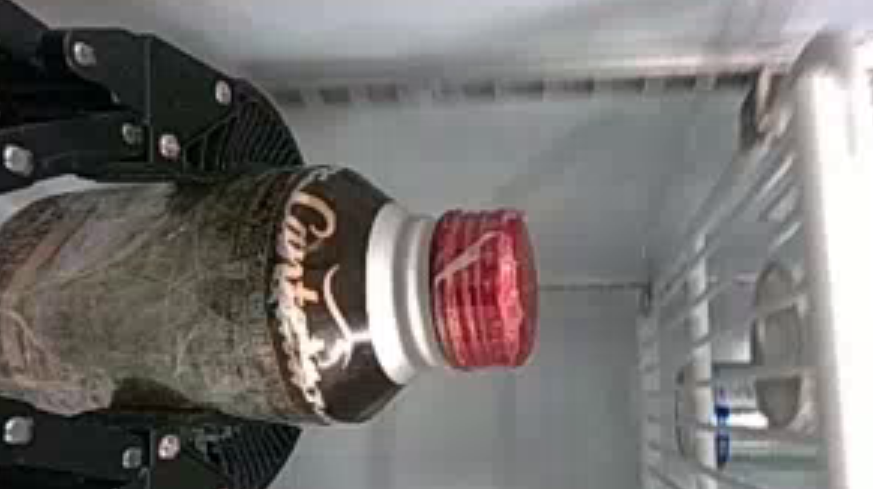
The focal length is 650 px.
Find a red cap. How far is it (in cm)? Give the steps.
Position in the image: (484, 289)
Opposite edges: (483, 211), (483, 367)
Apparent size = 367 - 211 = 156 px
Real size ~ 3.2 cm
Distance from the camera = focal length * real size / apparent size = 650 * 3.2 / 156 = 13.3 cm
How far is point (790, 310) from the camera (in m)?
0.167
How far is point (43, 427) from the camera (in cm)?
9.4
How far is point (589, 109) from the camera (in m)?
0.198
